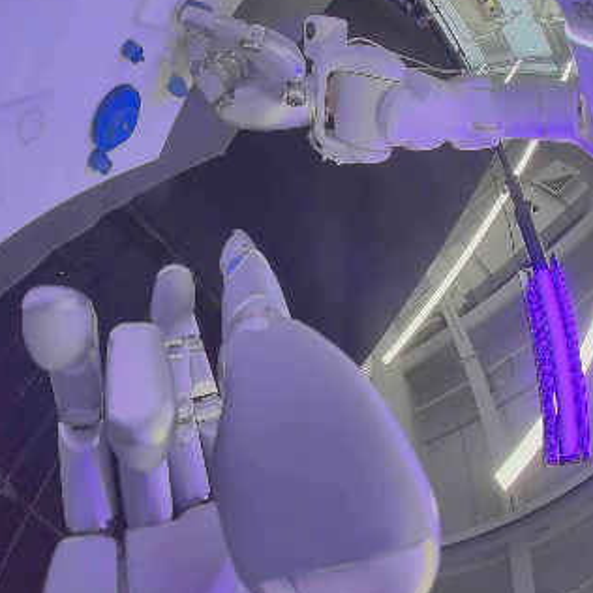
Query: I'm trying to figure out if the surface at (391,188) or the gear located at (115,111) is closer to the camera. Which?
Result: gear located at (115,111)
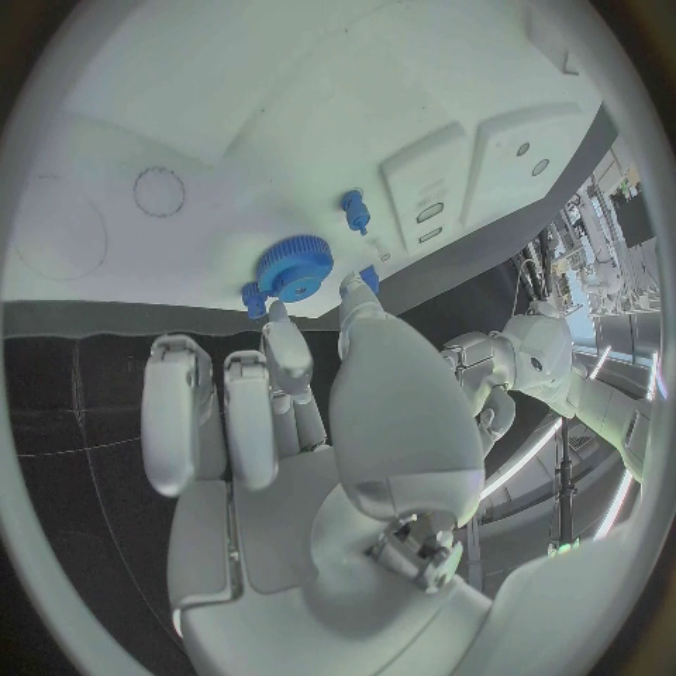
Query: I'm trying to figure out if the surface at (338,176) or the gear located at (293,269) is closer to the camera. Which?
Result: surface at (338,176)
